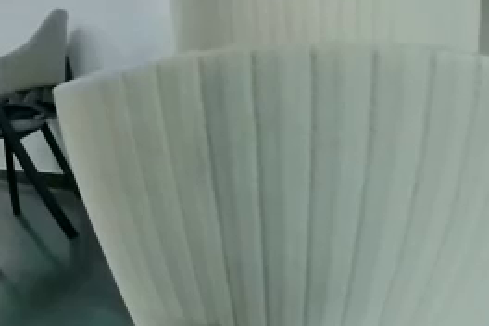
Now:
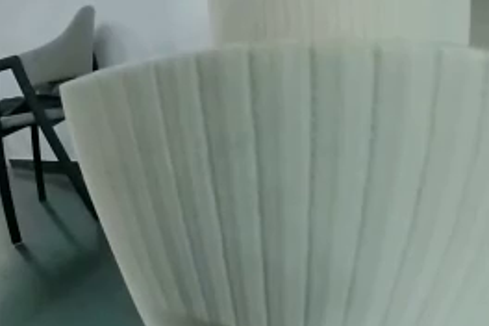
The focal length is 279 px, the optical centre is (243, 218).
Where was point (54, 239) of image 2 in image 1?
[29, 256]
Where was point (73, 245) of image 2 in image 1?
[50, 261]
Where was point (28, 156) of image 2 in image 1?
[4, 167]
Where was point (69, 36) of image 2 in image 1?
[38, 41]
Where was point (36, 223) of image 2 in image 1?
[11, 238]
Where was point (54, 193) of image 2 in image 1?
[29, 207]
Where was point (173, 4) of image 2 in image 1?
[149, 6]
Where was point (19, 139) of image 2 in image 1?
out of view
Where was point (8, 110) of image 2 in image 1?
out of view
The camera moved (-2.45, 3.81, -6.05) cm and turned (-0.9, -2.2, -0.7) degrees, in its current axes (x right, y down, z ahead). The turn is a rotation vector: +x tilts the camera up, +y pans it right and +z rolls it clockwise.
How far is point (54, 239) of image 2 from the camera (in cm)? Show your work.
In image 1: (29, 256)
Lens distortion: too large to triangulate
Depth by eye ≈ 89.4 cm
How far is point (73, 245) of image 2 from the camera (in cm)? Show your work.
In image 1: (50, 261)
Lens distortion: too large to triangulate
Depth by eye ≈ 86.1 cm
